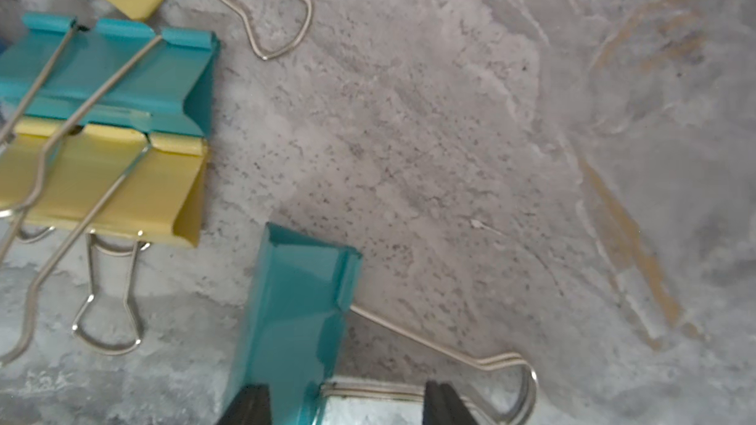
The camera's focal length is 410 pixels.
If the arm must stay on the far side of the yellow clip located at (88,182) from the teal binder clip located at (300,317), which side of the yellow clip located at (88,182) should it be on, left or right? Left.
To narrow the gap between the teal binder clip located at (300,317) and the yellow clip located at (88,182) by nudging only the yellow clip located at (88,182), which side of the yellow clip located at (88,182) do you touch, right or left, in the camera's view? Left.
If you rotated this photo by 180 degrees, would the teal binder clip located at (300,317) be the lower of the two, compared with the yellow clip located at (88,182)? No.
